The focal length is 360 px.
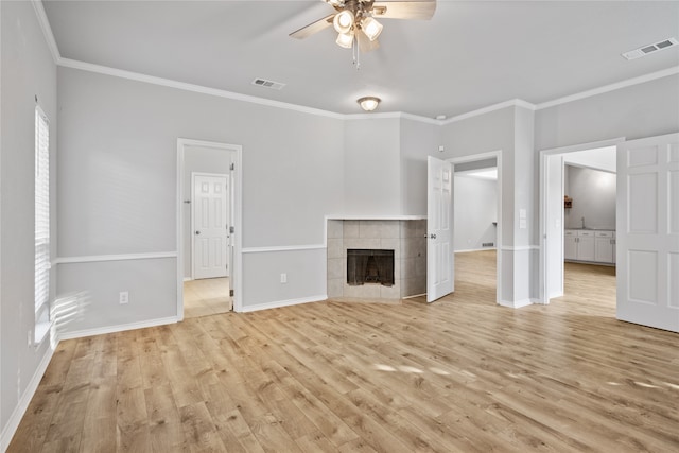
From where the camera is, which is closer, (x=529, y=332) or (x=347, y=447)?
(x=347, y=447)

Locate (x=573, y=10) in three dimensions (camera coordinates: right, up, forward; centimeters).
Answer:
(181, 167, 279)

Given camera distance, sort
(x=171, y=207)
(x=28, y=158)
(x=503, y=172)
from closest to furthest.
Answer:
(x=28, y=158), (x=171, y=207), (x=503, y=172)

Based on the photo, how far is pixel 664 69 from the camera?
3893 millimetres

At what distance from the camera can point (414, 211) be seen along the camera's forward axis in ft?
18.2

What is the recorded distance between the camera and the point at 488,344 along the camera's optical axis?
11.4ft

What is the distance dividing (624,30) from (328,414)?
3.87 metres

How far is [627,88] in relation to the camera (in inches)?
165

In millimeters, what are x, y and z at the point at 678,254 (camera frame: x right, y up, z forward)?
(3556, -289, 3791)

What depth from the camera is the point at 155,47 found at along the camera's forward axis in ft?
11.1

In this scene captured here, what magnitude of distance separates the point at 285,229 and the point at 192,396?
281cm

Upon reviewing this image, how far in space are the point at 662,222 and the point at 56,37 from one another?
622cm

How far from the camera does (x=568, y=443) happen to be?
192cm

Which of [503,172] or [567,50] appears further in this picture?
[503,172]

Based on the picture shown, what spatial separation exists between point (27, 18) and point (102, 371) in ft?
8.56

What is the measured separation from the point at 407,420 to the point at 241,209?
3297 millimetres

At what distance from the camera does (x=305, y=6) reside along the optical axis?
276cm

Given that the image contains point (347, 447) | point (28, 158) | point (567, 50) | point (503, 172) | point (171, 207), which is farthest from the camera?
point (503, 172)

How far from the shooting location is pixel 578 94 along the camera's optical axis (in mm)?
4594

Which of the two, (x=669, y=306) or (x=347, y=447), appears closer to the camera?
(x=347, y=447)

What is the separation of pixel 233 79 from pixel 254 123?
2.36 feet

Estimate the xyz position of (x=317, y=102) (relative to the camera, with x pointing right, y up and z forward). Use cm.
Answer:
(-30, 170, 496)

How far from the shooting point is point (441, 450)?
1875 mm
